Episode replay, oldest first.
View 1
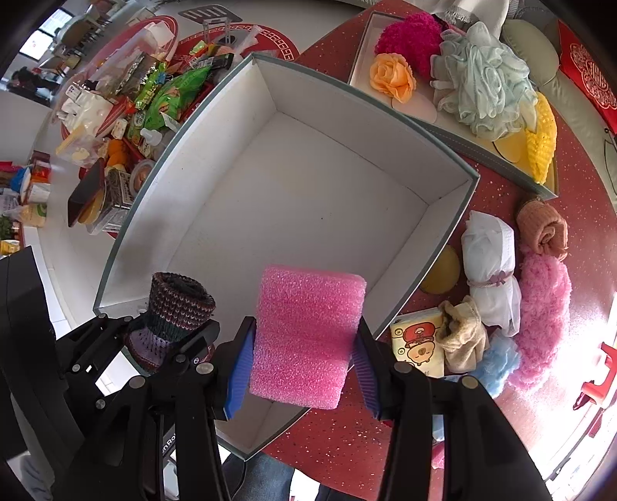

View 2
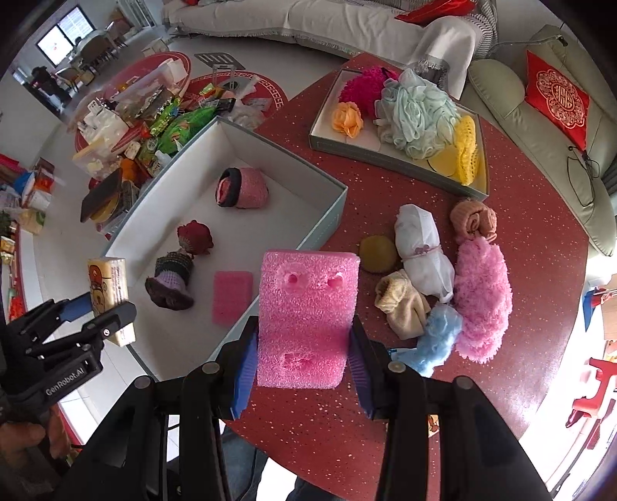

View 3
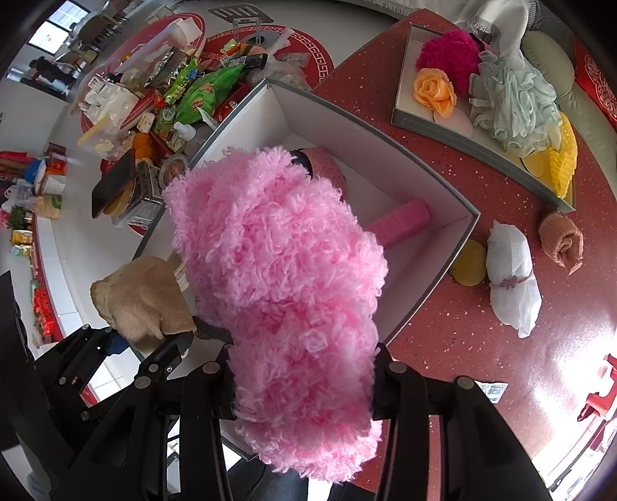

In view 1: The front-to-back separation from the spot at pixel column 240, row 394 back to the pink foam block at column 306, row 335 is 2.7 cm.
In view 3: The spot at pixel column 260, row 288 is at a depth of 7.2 cm.
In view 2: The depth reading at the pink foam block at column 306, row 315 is 11.1 cm.
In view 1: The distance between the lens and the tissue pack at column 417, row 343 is 19.6 cm.
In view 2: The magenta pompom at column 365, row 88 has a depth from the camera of 28.5 cm.
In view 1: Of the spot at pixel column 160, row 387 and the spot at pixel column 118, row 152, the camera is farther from the spot at pixel column 118, row 152.
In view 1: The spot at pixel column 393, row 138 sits 15.2 cm from the camera.
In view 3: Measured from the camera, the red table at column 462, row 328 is 21.6 cm away.
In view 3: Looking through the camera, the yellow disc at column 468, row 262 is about 20.8 cm away.
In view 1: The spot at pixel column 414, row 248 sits 17.4 cm from the camera.
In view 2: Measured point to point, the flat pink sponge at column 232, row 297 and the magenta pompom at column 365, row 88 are 36.2 cm apart.
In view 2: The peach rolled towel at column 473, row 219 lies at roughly 24.8 cm from the camera.
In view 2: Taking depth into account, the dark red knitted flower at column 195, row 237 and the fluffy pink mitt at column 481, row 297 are 36.2 cm apart.
